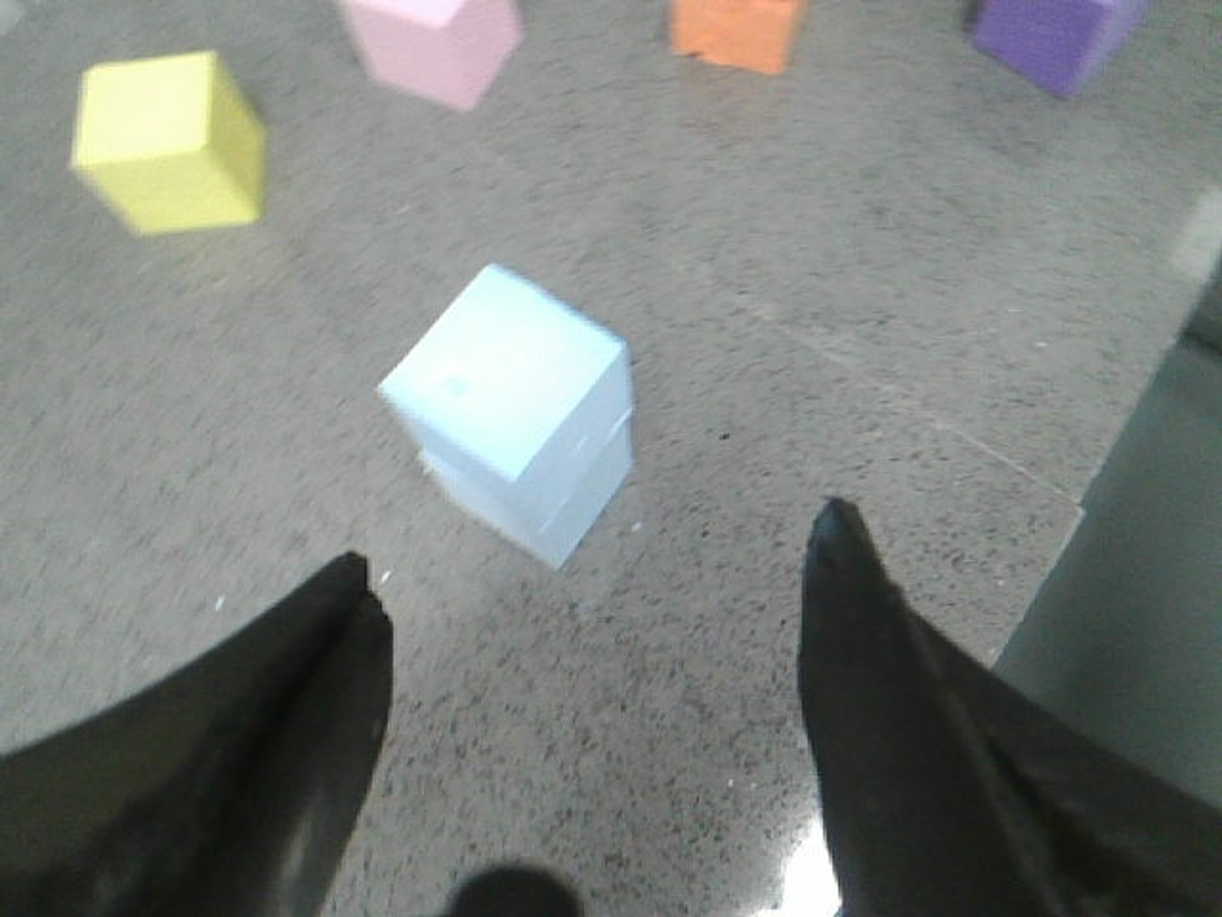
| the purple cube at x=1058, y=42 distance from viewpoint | 468 mm |
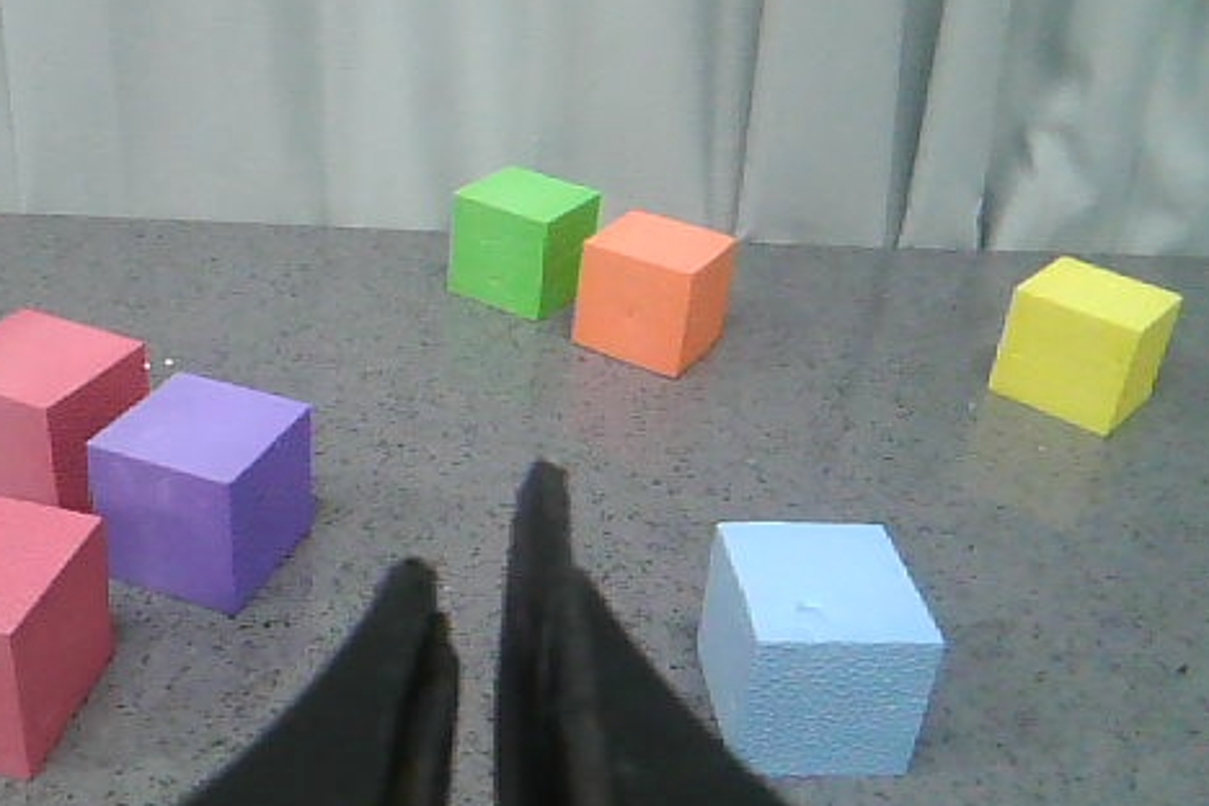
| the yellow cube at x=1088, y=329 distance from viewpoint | 618 mm |
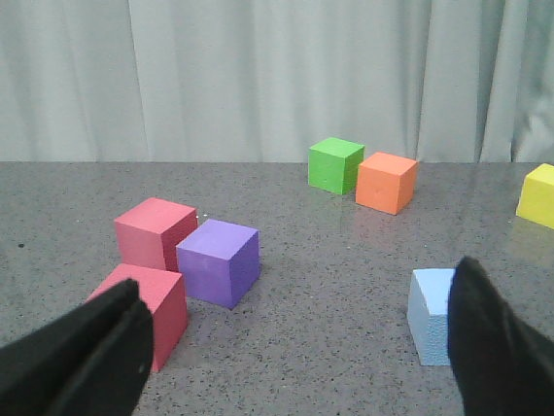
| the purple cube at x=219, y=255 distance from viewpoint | 453 mm |
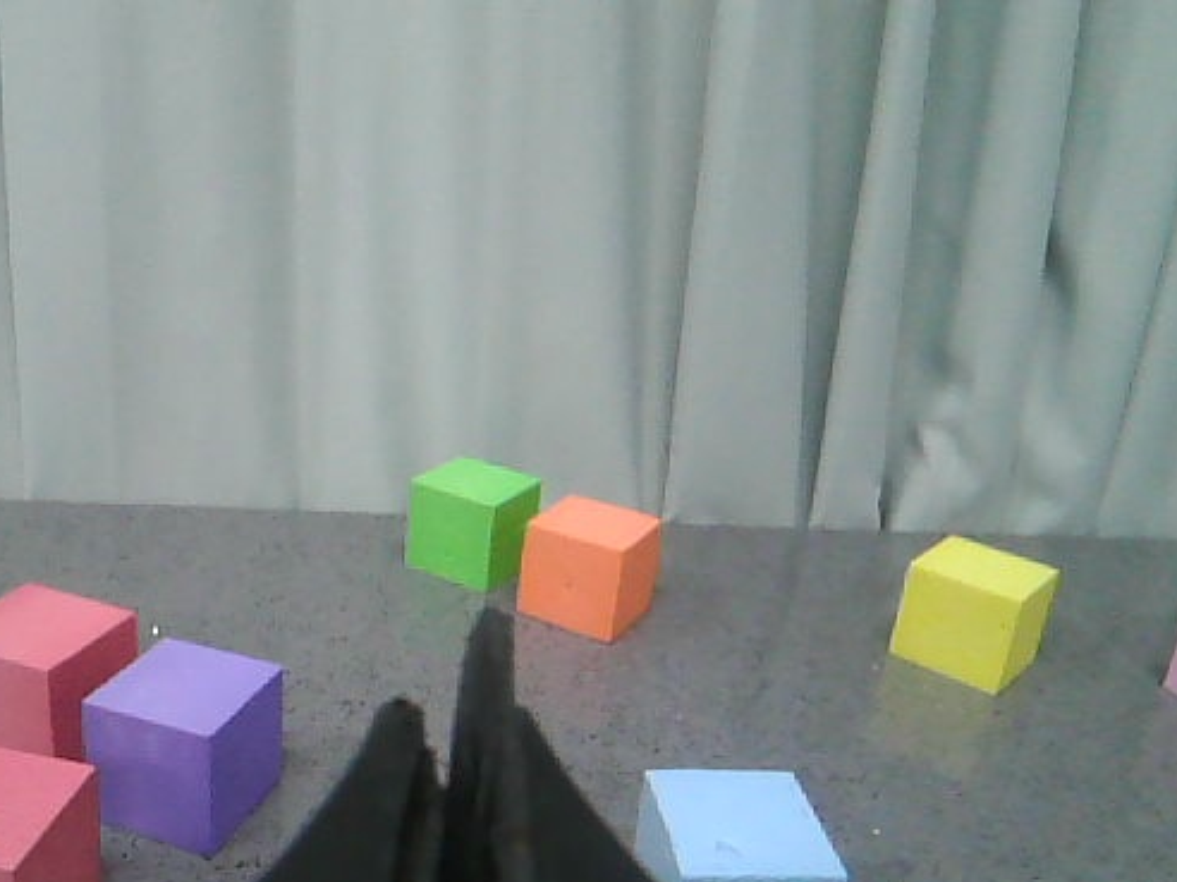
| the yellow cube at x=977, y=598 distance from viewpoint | 642 mm |
